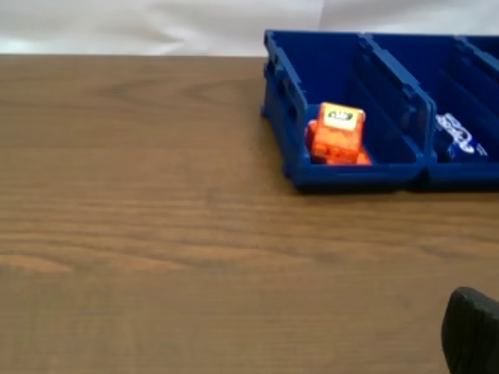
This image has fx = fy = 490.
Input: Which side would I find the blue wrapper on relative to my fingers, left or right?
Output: Right.
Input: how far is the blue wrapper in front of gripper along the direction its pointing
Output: Around 12 inches.
